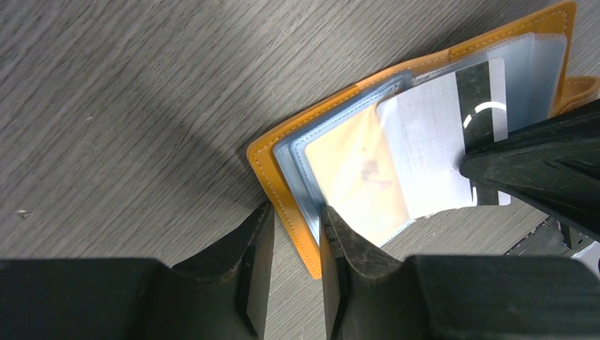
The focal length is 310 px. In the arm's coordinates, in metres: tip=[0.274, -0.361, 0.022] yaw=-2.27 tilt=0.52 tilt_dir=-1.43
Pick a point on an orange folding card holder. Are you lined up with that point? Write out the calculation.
Orange folding card holder: at (550, 21)
Spot straight below the gripper: (293, 208)
Error right in the image ≈ 0.115 m
Error up in the image ≈ 0.082 m
Image right, in the arm's axes = (cos(yaw), sin(yaw)) = (cos(-2.27), sin(-2.27)) = (-0.644, -0.765)
Image up, in the arm's axes = (-sin(yaw), cos(yaw)) = (0.765, -0.644)
Move = error right * image right + error up * image up = 0.115 * (-0.644, -0.765) + 0.082 * (0.765, -0.644) = (-0.011, -0.141) m
Target = tip + move = (0.274, -0.361) + (-0.011, -0.141) = (0.263, -0.502) m
Distance to move = sqrt((-0.011)^2 + (-0.141)^2) = 0.141 m
Lined up (within 0.02 m)? 0.141 >= 0.02, so no
